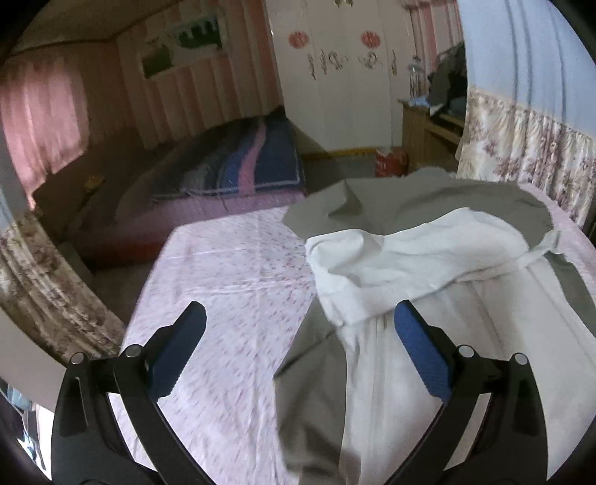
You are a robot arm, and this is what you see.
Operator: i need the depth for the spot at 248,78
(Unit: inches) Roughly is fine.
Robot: Around 92 in.
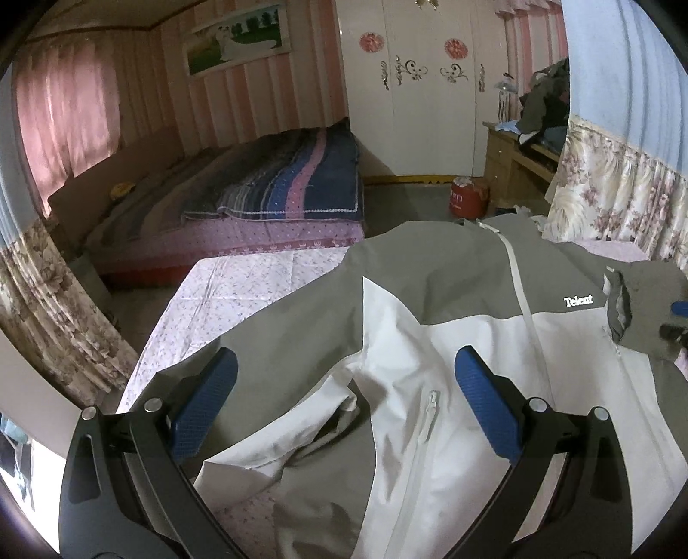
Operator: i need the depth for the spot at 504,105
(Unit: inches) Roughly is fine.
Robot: Around 68 in.
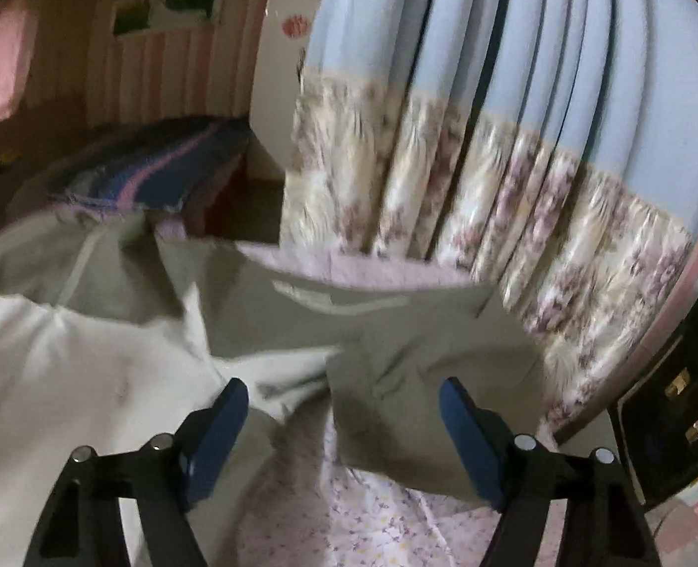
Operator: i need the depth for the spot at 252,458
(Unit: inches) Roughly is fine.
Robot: Around 6 in.
